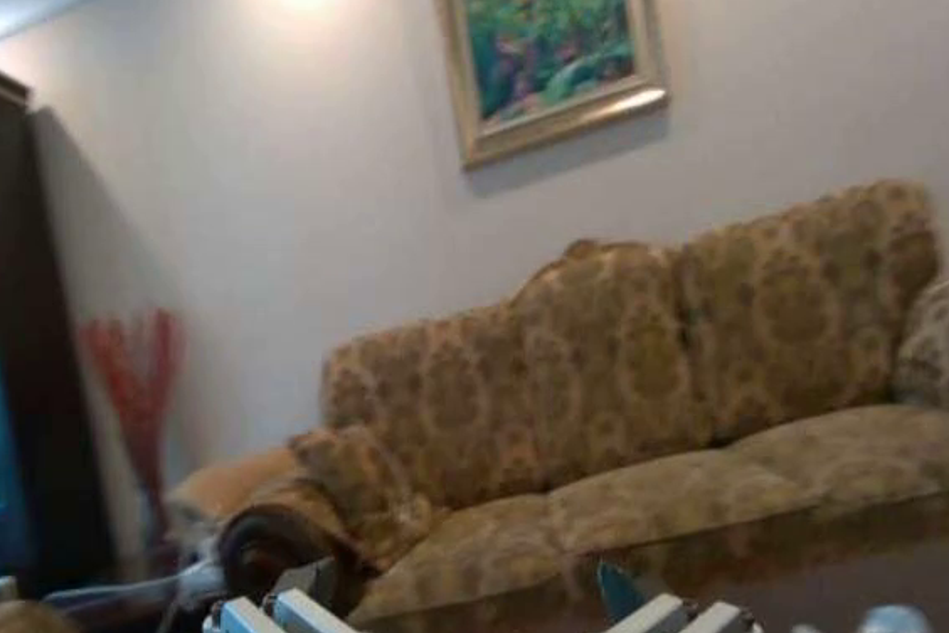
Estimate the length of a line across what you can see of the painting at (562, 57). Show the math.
Real size ≈ 76.3 cm
Edge pixels: (451, 75), (659, 43)
Size in pixels = √((659 − 451)² + (75 − 43)²) = 210 px
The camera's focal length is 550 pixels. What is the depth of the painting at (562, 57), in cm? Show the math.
Distance = focal length × real size / size in pixels = 550 × 76.3 / 210 = 199.8 cm
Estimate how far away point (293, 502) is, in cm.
137.5
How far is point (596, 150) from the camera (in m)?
2.06
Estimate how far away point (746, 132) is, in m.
1.97
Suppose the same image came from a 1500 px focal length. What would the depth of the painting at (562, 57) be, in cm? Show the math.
Distance = focal length × real size / size in pixels = 1500 × 76.3 / 210 = 545.0 cm
